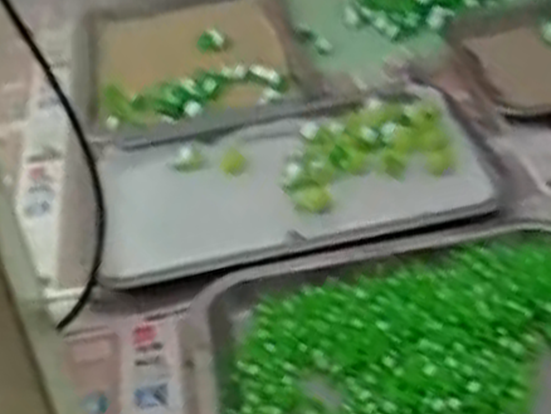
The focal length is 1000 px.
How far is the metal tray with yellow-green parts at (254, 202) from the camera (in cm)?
76.4
